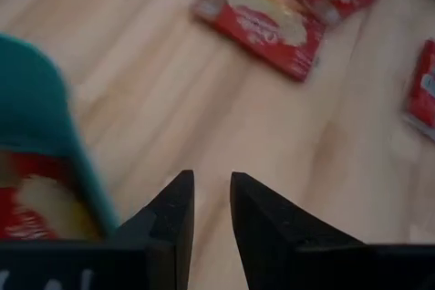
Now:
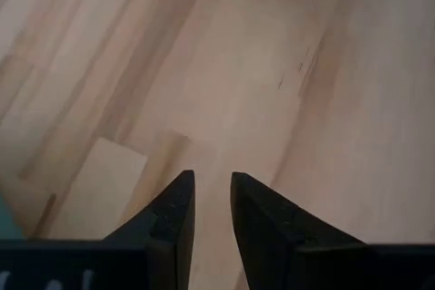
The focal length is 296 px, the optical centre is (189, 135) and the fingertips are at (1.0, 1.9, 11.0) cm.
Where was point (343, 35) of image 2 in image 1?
[339, 127]
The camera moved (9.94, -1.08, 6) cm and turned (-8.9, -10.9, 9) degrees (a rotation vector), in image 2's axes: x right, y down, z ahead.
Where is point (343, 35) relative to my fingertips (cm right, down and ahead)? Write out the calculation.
Match in image 1: (339, 127)
Lens distortion: small
With the camera's turn undone = (339, 127) rotated by (8.9, 10.9, -9) degrees = (416, 44)
Parallax in x = 416 - 343 = 73 px
Pixels from centre = 416 - 189 = 227 px
Depth = (focal length · move right - pixels from centre · move ahead) / parallax = (296 · 9.94 - 227 · 6) / 73 = (2942.24 - 1362) / 73 = 1580.24 / 73 = 21.6 cm
Right of the camera = (x - centre x) · depth / focal length = (343 - 189) · 21.6 / 296 = 11.2 cm
Down from the camera = (y - centre y) · depth / focal length = (35 - 135) · 21.6 / 296 = -7.3 cm
Offset = (right, down, depth) - fingertips = (11.2, -7.3, 21.6) - (1.0, 1.9, 11.0) = (10.2, -9.2, 10.6) cm
Is that point where the fingertips would close? no
